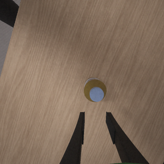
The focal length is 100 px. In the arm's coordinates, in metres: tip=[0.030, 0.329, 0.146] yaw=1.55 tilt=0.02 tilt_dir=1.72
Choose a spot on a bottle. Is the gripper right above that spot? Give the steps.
Bottle: at (95, 91)
Spot straight below the gripper: (91, 96)
Offset right in the image ≈ 0.007 m
Offset up in the image ≈ 0.012 m
Image right, in the arm's axes = (cos(yaw), sin(yaw)) = (cos(1.55), sin(1.55)) = (0.021, 1.000)
Image up, in the arm's axes = (-sin(yaw), cos(yaw)) = (-1.000, 0.021)
Move = offset right * image right + offset up * image up = 0.007 * (0.021, 1.000) + 0.012 * (-1.000, 0.021) = (-0.012, 0.007) m
Target = tip + move = (0.030, 0.329) + (-0.012, 0.007) = (0.018, 0.336) m
Length of the move = sqrt((-0.012)^2 + 0.007^2) = 0.014 m
Lined up (within 0.02 m)? 0.014 < 0.02, so yes
